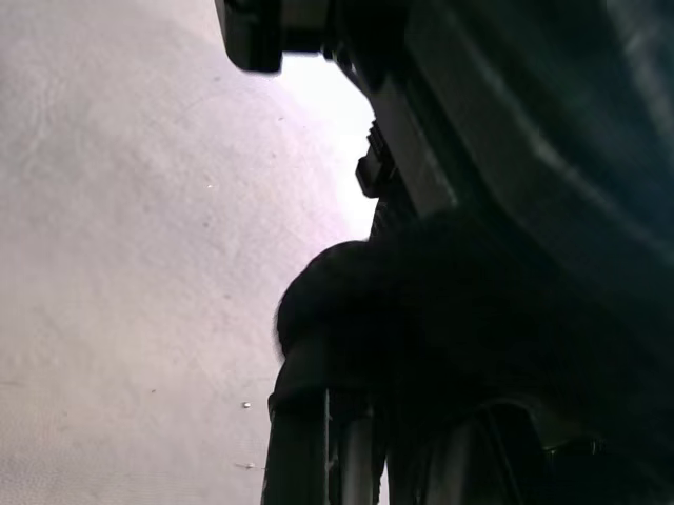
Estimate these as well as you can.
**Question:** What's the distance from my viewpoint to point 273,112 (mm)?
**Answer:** 271 millimeters

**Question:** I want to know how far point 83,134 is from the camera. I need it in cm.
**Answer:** 17.7 centimeters

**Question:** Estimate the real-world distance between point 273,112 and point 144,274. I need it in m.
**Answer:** 0.159 meters

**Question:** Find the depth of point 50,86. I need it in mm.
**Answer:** 183 millimeters

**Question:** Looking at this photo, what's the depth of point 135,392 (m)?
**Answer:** 0.124 meters

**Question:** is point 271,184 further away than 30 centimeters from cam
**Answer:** No

